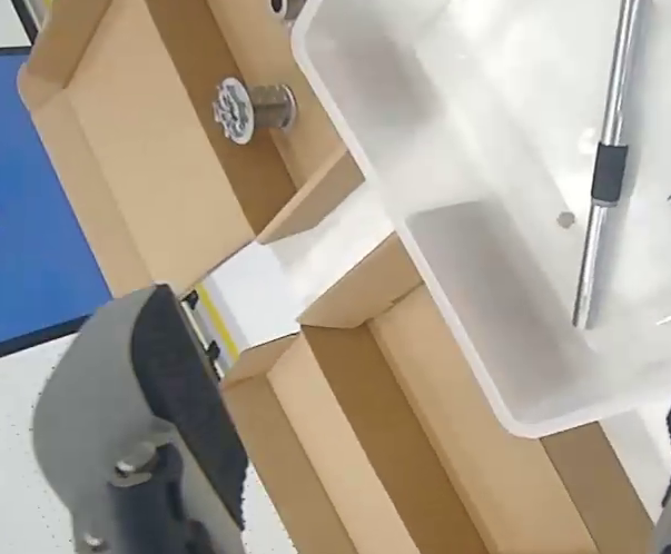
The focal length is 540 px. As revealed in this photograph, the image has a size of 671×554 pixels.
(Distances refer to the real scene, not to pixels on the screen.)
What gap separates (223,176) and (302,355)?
0.215 m

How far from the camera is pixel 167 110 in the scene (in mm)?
548

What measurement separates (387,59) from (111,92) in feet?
1.137

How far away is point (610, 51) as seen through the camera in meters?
0.287

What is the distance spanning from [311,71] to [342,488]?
467 millimetres

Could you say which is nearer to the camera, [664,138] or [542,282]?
[664,138]

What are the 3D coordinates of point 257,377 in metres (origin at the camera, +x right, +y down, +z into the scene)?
(-0.096, 0.125, 0.674)

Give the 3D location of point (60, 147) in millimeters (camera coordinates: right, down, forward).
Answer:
(-317, -149, 661)

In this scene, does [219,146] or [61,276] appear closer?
[219,146]

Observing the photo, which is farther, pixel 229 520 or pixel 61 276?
pixel 61 276

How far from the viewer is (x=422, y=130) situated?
37.9cm

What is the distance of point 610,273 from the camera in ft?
1.048

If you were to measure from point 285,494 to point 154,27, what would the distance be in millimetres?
525

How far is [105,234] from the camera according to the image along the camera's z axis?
655 millimetres

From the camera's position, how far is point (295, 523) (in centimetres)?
63.8

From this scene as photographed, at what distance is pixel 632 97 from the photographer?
0.932ft

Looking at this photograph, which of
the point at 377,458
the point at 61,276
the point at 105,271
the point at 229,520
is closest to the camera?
the point at 229,520

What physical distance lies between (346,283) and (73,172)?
395 mm

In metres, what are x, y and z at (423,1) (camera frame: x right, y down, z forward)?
(0.060, -0.188, 0.367)

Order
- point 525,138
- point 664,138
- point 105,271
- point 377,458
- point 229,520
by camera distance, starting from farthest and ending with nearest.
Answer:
point 105,271
point 377,458
point 525,138
point 664,138
point 229,520

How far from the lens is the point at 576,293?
34.1 centimetres

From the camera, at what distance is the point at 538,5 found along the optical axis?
1.017ft

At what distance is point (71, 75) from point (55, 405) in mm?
660
